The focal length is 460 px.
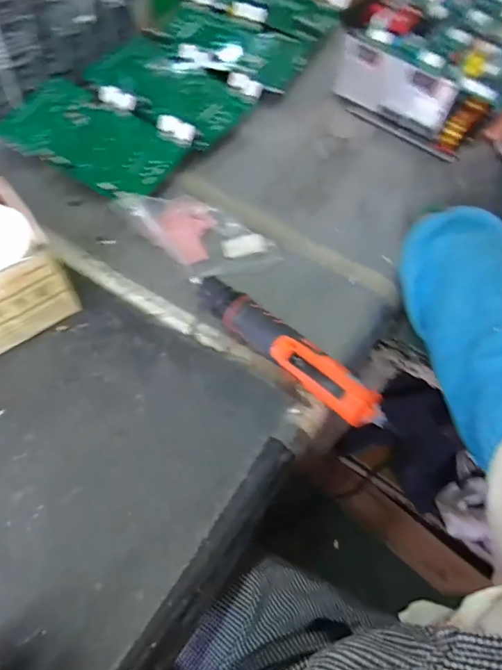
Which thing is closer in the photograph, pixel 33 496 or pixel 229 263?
pixel 33 496

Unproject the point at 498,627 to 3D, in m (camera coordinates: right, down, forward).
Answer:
(0.133, 0.157, 0.238)

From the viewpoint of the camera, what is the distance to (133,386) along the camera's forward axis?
472 millimetres

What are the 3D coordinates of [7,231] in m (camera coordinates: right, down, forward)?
(-0.227, -0.096, 0.434)

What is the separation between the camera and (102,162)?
59.8 centimetres

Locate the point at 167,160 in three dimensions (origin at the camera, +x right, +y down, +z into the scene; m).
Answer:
(-0.108, -0.227, 0.609)

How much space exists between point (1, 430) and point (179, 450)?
0.176m

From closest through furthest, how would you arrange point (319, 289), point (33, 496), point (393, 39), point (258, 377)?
point (33, 496), point (258, 377), point (319, 289), point (393, 39)

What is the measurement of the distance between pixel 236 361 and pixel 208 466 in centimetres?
11.5

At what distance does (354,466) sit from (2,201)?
2.319 feet

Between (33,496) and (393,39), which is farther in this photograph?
(393,39)

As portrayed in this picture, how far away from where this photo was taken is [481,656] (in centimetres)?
23.2

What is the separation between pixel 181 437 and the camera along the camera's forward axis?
0.451 m

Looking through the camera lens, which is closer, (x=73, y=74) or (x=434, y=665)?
(x=434, y=665)

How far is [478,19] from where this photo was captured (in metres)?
0.738

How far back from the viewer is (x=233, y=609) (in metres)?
0.509

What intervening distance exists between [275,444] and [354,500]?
26.25 inches

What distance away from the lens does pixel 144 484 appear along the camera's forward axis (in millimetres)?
426

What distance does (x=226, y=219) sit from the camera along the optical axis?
57.6 cm

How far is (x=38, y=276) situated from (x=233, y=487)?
10.71 inches

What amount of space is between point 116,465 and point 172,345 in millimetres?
138

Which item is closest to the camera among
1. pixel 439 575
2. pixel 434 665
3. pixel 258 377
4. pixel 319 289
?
pixel 434 665

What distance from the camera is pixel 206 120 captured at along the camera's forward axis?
25.80 inches
